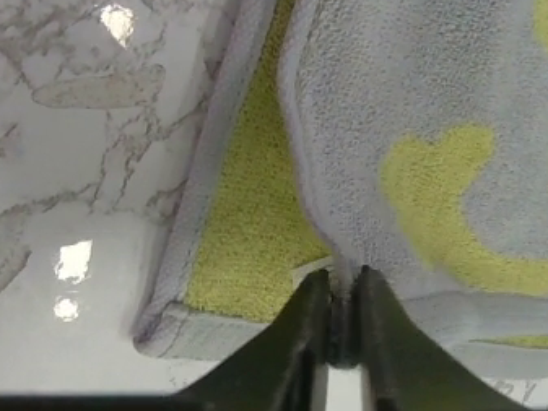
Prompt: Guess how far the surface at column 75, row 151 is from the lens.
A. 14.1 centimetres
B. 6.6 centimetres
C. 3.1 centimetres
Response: A.

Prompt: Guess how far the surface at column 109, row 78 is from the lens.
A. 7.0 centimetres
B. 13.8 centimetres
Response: B.

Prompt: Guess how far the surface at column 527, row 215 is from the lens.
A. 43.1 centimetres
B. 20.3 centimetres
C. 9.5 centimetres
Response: B.

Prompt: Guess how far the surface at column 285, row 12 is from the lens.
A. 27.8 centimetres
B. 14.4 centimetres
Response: B.

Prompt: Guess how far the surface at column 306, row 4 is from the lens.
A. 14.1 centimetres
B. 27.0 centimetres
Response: A.

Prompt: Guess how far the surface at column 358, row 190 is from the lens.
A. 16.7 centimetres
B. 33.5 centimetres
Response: A.

